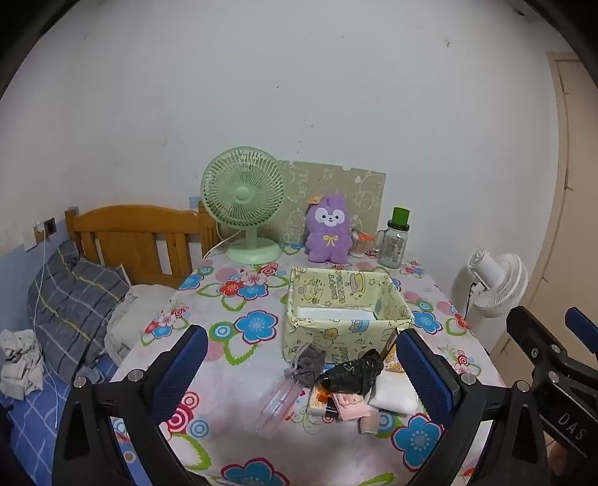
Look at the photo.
Tell me the width of the purple plush in the real world. Measure in millimetres. Leave out the unit. 128
Distance of the green lid from the lens, in millimetres? Leave out the unit. 630
